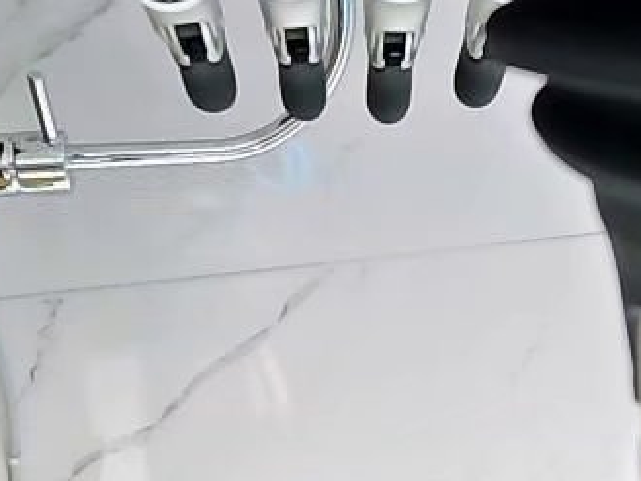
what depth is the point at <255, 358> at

60.0 cm

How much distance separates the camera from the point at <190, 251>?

56.2 cm

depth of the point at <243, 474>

62.3 cm

